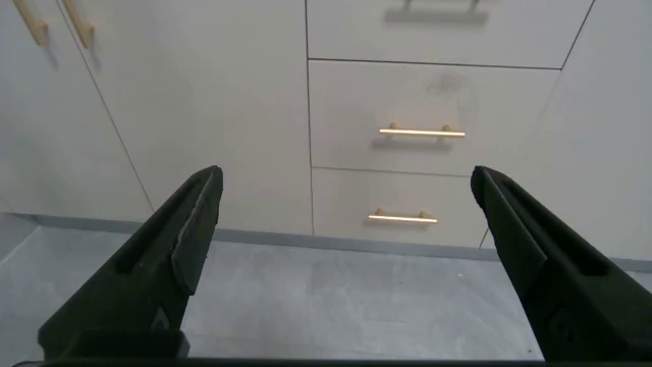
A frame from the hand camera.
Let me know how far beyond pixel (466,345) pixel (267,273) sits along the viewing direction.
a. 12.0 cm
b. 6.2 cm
a
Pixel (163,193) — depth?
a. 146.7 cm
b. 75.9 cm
b
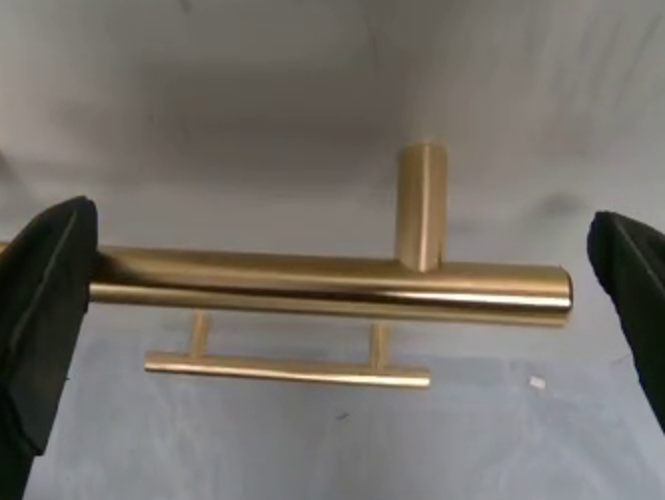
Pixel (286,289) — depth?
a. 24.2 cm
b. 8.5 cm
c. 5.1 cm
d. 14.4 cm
d
